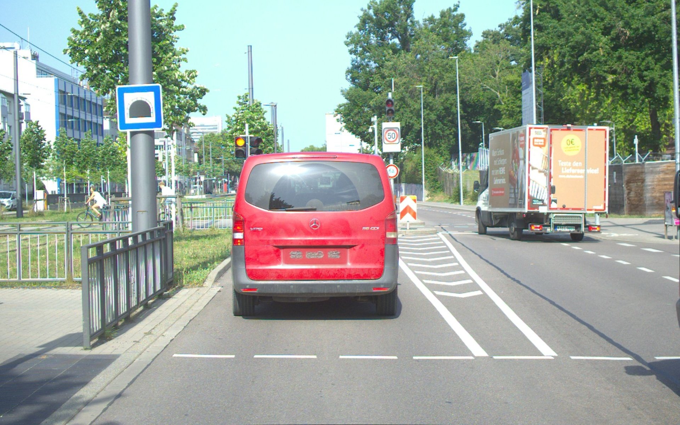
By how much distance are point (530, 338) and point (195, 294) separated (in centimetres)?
588

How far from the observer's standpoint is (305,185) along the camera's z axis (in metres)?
12.7

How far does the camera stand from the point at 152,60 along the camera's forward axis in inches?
1038

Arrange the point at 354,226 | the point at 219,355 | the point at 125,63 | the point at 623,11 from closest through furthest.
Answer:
the point at 219,355
the point at 354,226
the point at 125,63
the point at 623,11

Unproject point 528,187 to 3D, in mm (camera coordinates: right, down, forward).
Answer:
(5009, -549, 31895)

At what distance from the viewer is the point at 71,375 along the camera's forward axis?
955 centimetres

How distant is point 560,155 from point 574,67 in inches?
1513

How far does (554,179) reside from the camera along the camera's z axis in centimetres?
3107

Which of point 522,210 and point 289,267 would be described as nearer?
point 289,267

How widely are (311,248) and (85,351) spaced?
9.09ft

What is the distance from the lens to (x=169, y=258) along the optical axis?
1604 centimetres

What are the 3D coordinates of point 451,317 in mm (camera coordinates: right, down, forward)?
(1290, 1233, 13812)

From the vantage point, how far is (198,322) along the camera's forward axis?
13249 millimetres

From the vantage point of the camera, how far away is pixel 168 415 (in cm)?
808

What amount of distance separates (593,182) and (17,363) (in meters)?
23.0

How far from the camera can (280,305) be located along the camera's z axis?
1353cm

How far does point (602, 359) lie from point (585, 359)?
0.16 metres

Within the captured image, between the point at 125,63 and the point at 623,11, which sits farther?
the point at 623,11

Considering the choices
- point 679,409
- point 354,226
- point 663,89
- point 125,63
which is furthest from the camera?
point 663,89

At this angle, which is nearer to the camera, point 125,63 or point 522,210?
point 125,63

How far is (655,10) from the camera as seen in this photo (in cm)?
6339

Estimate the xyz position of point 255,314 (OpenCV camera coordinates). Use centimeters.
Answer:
(-90, 116, 1335)

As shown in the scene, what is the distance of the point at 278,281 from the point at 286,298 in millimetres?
192
